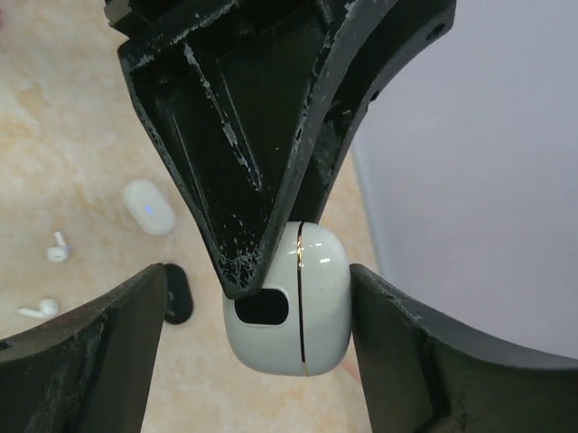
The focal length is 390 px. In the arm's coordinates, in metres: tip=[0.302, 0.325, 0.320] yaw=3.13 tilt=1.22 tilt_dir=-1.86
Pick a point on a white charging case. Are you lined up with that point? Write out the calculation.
White charging case: at (287, 324)
Spot straight below the gripper: (257, 273)
Offset right in the image ≈ -0.006 m (measured parallel to the ground, though from here the point appears right of the landing spot)
Offset up in the image ≈ -0.018 m
Image right, in the arm's axes = (cos(yaw), sin(yaw)) = (cos(3.13), sin(3.13)) = (-1.000, 0.012)
Image up, in the arm's axes = (-sin(yaw), cos(yaw)) = (-0.012, -1.000)
Move = offset right × image right + offset up × image up = -0.006 × (-1.000, 0.012) + (-0.018) × (-0.012, -1.000) = (0.006, 0.018) m
New position = tip + move = (0.302, 0.325) + (0.006, 0.018) = (0.308, 0.343) m
Distance to move = √(0.006² + 0.018²) = 0.019 m
Lined up (within 0.02 m)? 0.019 < 0.02, so yes
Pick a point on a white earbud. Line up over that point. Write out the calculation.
White earbud: at (29, 311)
Spot straight below the gripper: (257, 273)
Offset right in the image ≈ -0.041 m
Offset up in the image ≈ -0.009 m
Image right, in the arm's axes = (cos(yaw), sin(yaw)) = (cos(3.13), sin(3.13)) = (-1.000, 0.012)
Image up, in the arm's axes = (-sin(yaw), cos(yaw)) = (-0.012, -1.000)
Move = offset right × image right + offset up × image up = -0.041 × (-1.000, 0.012) + (-0.009) × (-0.012, -1.000) = (0.041, 0.009) m
New position = tip + move = (0.302, 0.325) + (0.041, 0.009) = (0.343, 0.334) m
Distance to move = √(0.041² + 0.009²) = 0.042 m
Lined up before the move (within 0.02 m)? 0.042 ≥ 0.02, so no
